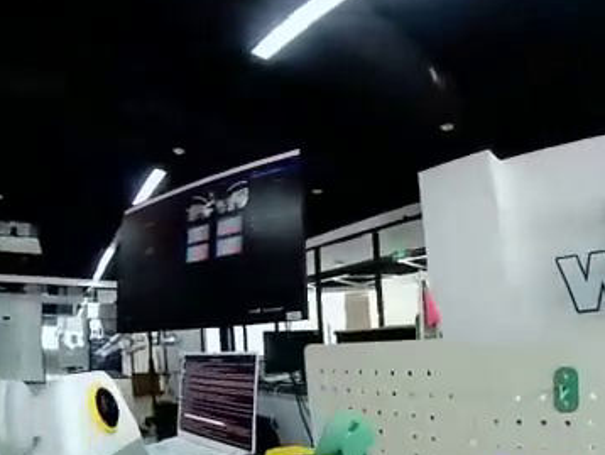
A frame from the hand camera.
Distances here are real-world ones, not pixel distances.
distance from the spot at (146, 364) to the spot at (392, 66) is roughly 434 centimeters
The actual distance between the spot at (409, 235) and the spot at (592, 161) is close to 219 centimeters.
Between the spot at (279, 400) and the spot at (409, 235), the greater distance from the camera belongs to the spot at (409, 235).
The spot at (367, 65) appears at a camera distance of 230 centimeters.
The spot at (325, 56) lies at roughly 225 centimeters from the camera.
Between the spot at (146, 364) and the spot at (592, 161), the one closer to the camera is the spot at (592, 161).
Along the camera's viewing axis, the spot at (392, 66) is 230 centimeters out.
